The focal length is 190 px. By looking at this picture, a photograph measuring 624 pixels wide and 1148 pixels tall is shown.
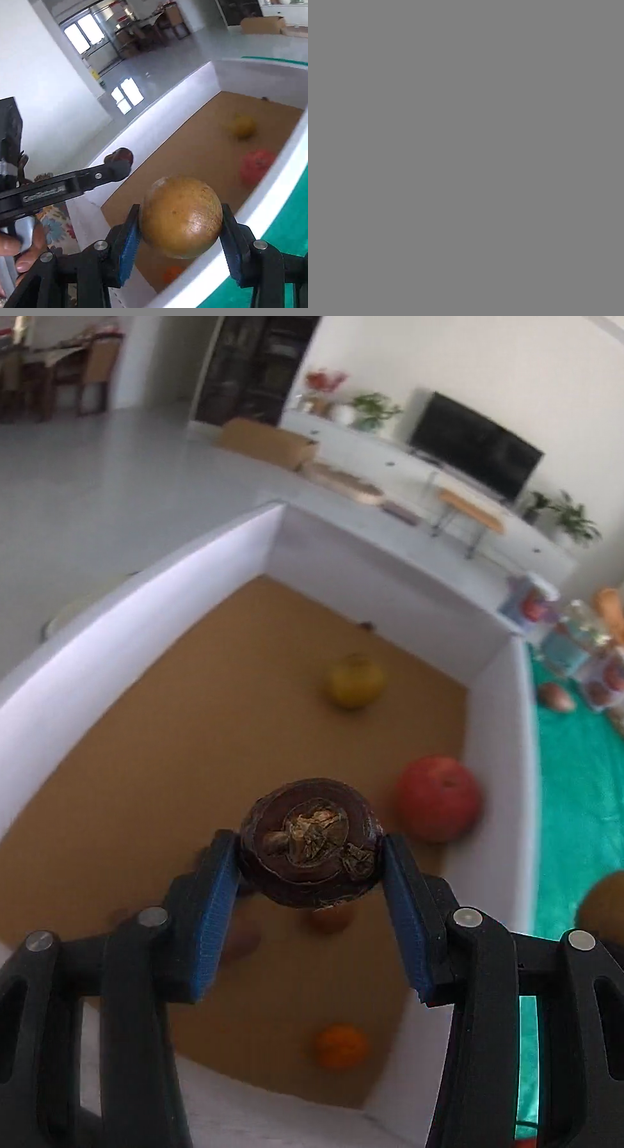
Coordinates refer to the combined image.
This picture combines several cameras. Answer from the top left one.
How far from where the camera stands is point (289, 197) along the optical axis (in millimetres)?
218

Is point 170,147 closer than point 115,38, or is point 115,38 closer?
point 170,147

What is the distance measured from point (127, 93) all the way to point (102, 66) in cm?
265.6

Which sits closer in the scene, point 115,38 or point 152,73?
point 152,73

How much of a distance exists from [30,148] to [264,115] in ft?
6.97

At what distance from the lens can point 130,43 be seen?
166.10 inches

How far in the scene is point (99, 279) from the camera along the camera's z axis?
0.184ft

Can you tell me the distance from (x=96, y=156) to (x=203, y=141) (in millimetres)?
223

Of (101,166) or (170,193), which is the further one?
(101,166)

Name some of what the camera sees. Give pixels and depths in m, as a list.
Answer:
- mangosteen (121, 155): 0.187 m
- round tan-brown fruit (182, 217): 0.088 m

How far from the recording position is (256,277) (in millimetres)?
55

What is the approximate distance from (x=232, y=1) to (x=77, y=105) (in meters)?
2.92

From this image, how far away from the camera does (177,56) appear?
2.86 meters

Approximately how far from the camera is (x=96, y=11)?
12.858 ft

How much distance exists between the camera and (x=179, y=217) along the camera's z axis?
0.288ft

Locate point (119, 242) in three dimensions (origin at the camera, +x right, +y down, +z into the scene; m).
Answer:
(-0.017, 0.041, 0.081)

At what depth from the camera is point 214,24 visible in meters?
3.52

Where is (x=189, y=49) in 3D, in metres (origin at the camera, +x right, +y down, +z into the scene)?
(0.546, -1.747, 2.803)
